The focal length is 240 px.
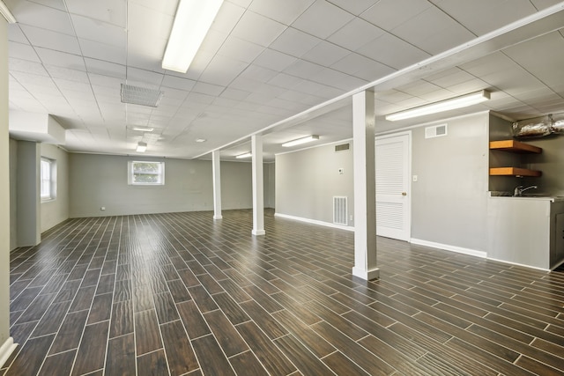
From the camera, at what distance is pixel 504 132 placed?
4.32 m

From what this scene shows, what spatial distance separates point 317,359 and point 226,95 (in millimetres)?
3145

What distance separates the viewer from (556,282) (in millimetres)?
2992

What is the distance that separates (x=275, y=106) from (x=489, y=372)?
3.60 metres

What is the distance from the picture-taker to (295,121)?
175 inches

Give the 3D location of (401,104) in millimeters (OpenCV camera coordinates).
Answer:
(1818, -1274, 3635)

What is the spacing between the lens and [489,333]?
6.35 ft

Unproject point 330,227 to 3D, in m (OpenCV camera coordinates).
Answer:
(1.42, 1.15, 6.91)

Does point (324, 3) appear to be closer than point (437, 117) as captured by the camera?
Yes

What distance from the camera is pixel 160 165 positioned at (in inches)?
410

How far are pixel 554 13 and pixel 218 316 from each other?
346cm

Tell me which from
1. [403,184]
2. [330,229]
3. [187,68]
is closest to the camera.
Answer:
[187,68]

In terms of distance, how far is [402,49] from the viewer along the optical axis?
2.16 metres

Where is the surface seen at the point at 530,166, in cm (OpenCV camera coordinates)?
(479, -41, 459)

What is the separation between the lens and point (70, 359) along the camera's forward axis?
5.40ft

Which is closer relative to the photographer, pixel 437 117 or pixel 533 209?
pixel 533 209

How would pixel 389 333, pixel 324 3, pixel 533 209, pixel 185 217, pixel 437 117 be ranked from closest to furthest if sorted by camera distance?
pixel 324 3 → pixel 389 333 → pixel 533 209 → pixel 437 117 → pixel 185 217

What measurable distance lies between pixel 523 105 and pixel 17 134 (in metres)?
8.35

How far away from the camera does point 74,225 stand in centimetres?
724

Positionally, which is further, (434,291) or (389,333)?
(434,291)

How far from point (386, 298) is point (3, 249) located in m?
3.25

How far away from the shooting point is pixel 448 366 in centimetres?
158

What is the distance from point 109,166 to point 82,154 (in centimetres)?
95
